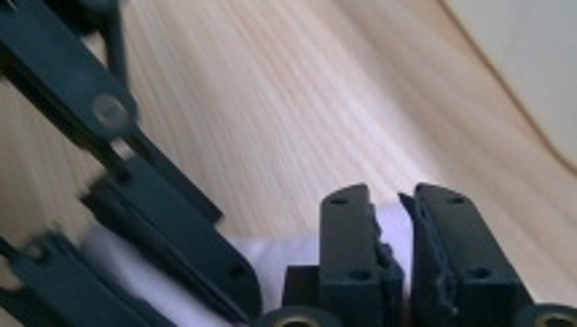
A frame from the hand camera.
(1) Next: the point at (250, 180) or the point at (248, 57), which is closer to the camera? Reply in plain English.
Solution: The point at (250, 180) is in front.
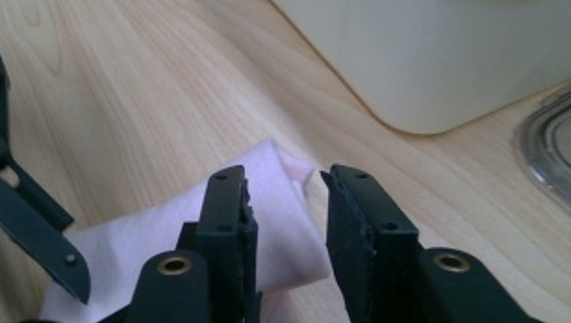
(2) Next: the point at (280, 225) or the point at (36, 52), which is closer to the camera? Reply in plain English.
Solution: The point at (280, 225) is in front.
